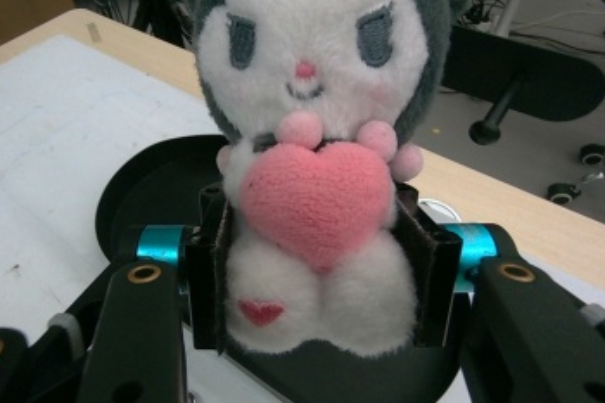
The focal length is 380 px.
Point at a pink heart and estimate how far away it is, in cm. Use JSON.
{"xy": [315, 194], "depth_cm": 7.2}
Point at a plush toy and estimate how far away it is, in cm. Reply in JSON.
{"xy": [320, 57], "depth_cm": 7.6}
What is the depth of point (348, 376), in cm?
24.7
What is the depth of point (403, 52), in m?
0.077
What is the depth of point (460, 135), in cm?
130.4
